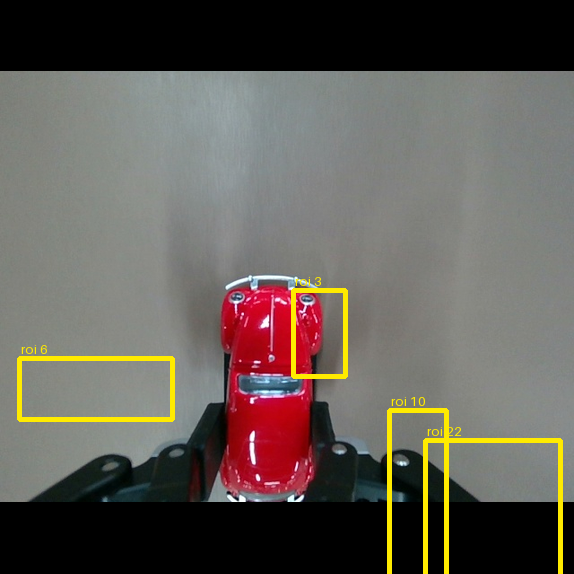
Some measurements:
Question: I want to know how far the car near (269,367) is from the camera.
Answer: About 0.140 m from the camera.

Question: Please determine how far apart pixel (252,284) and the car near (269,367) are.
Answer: I'd say 0.040 m.

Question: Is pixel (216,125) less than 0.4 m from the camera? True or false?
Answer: true

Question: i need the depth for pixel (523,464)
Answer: About 0.187 m.

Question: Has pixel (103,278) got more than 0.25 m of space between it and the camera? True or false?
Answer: false

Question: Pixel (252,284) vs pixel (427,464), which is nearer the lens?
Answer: I'd say pixel (427,464).

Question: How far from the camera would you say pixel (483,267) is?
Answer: 0.172 m.

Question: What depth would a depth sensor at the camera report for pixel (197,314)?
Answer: 0.168 m or so.

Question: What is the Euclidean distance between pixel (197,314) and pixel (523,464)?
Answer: It's about 0.190 m.

